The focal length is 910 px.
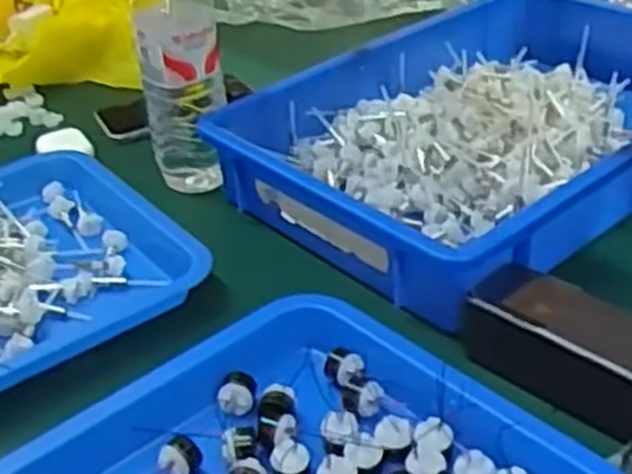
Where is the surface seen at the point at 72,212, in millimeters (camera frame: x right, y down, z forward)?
(-211, -21, 780)

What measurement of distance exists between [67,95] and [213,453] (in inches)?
23.75

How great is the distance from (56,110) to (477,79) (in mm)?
455

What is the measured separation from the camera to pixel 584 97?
2.676 ft

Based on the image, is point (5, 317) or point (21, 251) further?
point (21, 251)

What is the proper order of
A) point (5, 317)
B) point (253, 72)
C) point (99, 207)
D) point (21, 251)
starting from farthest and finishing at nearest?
point (253, 72)
point (99, 207)
point (21, 251)
point (5, 317)

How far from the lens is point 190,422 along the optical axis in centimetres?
56.4

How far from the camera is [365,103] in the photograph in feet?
2.785

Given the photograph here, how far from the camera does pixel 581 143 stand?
76.3 cm

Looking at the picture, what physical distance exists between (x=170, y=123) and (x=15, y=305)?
229 mm

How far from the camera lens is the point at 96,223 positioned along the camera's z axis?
2.522 ft

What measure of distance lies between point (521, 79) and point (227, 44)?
1.284 feet

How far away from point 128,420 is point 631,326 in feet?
0.994

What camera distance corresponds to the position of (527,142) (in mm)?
735

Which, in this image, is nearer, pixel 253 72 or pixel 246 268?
pixel 246 268

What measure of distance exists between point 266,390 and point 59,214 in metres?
0.312

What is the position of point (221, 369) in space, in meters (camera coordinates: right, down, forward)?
(-0.059, 0.083, 0.573)

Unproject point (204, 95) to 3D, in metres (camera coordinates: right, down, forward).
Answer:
(-0.095, -0.121, 0.769)

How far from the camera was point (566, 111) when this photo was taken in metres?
0.785

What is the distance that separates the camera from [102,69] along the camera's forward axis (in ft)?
3.366

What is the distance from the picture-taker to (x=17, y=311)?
2.138 ft

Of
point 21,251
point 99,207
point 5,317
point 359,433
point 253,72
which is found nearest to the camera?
point 359,433

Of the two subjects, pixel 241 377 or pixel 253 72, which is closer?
pixel 241 377
